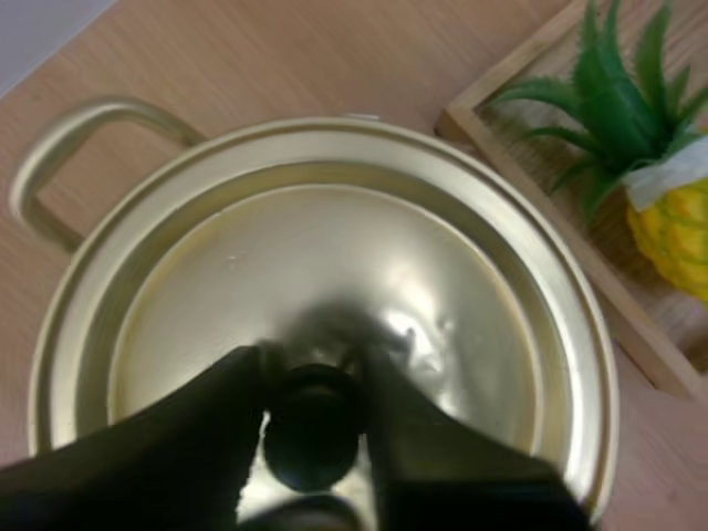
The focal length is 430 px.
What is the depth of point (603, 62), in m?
0.139
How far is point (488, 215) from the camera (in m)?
0.126
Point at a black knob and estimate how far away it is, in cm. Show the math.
Location: (312, 433)
Opposite edges: (270, 415), (357, 441)
Span in pixels = √((357 − 270)² + (441 − 415)²) = 91 px
True span ≈ 2.3 cm
Distance = focal length × true span / span in pixels = 430 × 2.3 / 91 = 10.9 cm
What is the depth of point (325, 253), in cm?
13.1
